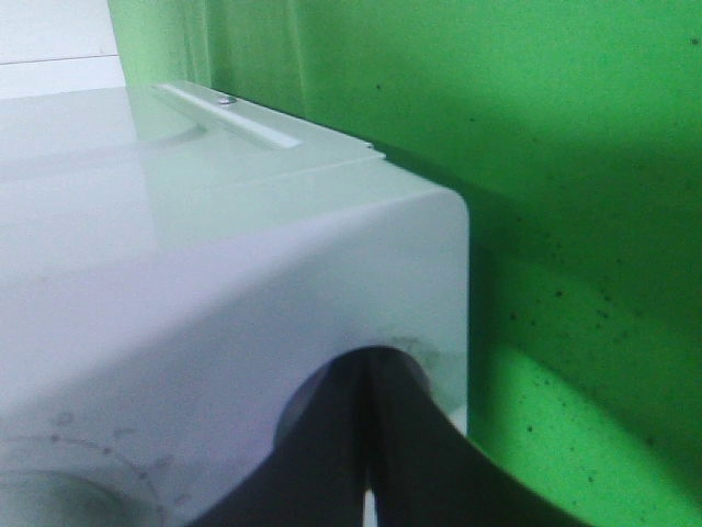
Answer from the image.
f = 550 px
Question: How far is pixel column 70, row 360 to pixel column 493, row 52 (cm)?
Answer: approx 10 centimeters

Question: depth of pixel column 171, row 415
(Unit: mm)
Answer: Approximately 95 millimeters.

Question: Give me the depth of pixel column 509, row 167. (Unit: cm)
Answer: I'd say 12 centimeters.

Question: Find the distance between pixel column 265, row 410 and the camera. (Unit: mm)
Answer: 103 millimeters or so.

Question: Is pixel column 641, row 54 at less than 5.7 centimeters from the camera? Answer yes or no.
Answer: No

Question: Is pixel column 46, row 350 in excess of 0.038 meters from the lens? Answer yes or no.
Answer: Yes

